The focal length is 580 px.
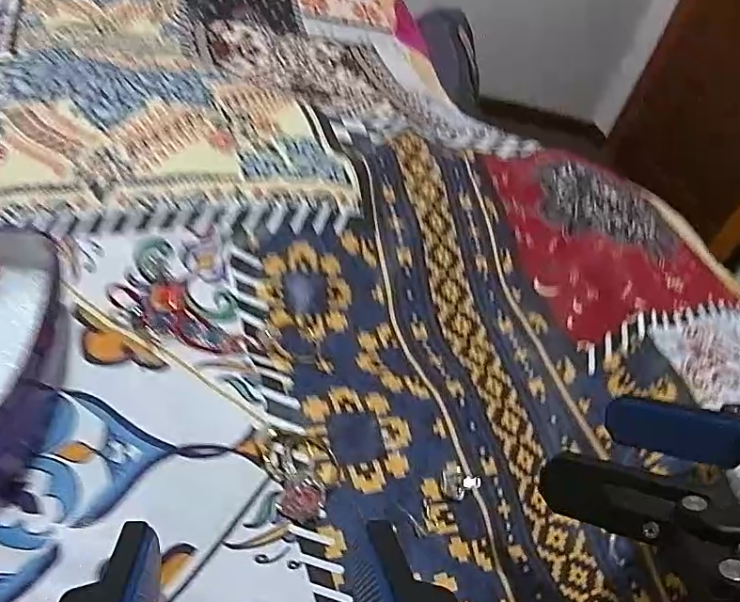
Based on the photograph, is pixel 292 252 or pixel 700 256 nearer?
pixel 292 252

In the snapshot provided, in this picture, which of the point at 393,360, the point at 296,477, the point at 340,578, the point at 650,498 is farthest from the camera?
the point at 393,360

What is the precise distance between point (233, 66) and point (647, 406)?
486mm

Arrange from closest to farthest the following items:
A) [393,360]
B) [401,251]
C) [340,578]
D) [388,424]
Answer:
1. [340,578]
2. [388,424]
3. [393,360]
4. [401,251]

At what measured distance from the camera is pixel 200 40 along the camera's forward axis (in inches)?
21.04

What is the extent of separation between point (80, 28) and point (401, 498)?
1.696 feet

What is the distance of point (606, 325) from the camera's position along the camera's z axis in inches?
10.51

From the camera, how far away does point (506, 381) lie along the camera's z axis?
25.3cm

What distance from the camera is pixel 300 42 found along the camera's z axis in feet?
1.957

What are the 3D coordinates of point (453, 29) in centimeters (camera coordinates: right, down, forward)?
(25.9, -76.1, 148.8)

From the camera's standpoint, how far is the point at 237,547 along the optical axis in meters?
0.153

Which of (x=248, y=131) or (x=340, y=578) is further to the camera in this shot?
(x=248, y=131)

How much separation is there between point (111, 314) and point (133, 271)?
24 mm

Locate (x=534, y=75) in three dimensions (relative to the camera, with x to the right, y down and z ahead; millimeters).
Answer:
(614, -817, 1923)

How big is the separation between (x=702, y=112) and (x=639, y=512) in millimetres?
2050

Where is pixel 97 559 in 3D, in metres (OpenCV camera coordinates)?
(-0.072, 0.069, 0.131)

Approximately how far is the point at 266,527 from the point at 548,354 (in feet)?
0.535

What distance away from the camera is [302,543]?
0.162 meters

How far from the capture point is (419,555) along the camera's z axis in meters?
0.170

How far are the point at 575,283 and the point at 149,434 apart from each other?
22.4cm

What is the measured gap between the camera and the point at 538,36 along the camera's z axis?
179.1 cm

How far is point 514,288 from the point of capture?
294 millimetres

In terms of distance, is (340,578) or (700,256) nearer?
(340,578)
